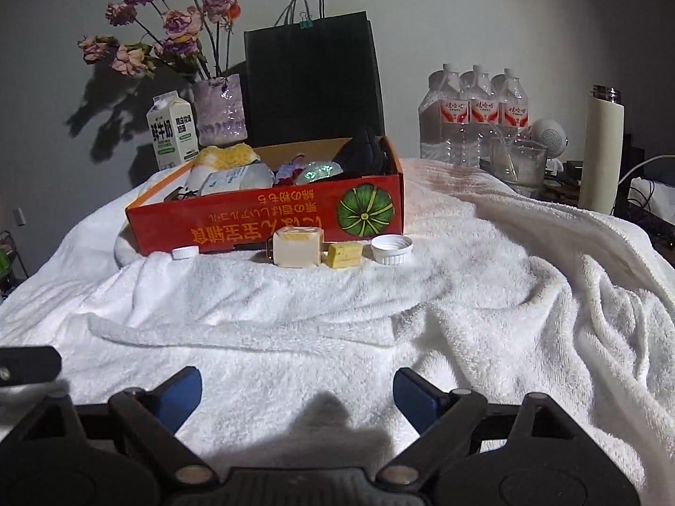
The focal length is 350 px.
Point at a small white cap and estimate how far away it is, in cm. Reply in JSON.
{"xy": [185, 253], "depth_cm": 35.3}
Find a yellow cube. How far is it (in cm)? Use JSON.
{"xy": [345, 256], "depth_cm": 30.5}
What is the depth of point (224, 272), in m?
0.321
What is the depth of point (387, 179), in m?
0.315
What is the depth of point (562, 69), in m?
0.443
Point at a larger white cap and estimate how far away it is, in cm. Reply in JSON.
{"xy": [391, 249], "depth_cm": 32.6}
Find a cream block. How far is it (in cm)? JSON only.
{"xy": [299, 246], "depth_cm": 30.7}
